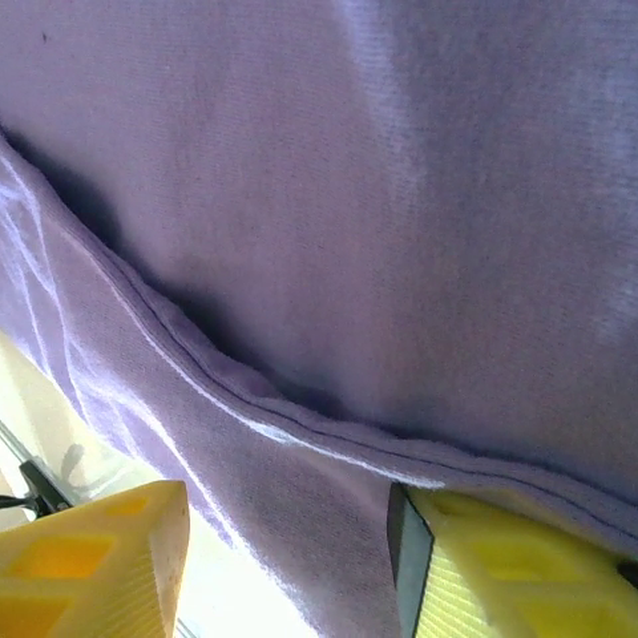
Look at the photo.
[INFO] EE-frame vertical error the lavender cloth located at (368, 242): up: 5.0 centimetres
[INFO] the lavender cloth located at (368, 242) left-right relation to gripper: right
